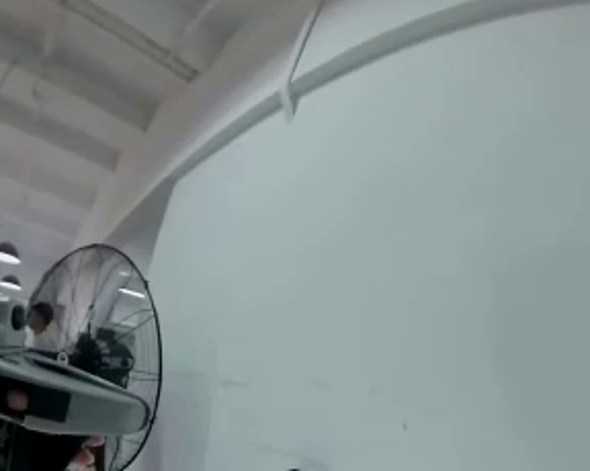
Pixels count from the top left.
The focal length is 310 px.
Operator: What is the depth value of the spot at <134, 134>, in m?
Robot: The distance between the lens and the spot at <134, 134> is 4.113 m.
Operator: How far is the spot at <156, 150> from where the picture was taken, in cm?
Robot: In this image, the depth of the spot at <156, 150> is roughly 286.2 cm.
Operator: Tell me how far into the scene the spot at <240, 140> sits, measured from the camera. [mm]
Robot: From the viewpoint of this photo, the spot at <240, 140> is 1615 mm away.
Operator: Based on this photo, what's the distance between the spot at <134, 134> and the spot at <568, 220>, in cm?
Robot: The estimated distance from the spot at <568, 220> to the spot at <134, 134> is 466.0 cm.
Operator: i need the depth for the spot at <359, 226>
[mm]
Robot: From where the picture was taken, the spot at <359, 226> is about 780 mm away.
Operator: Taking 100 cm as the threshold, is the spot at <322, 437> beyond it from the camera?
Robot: no
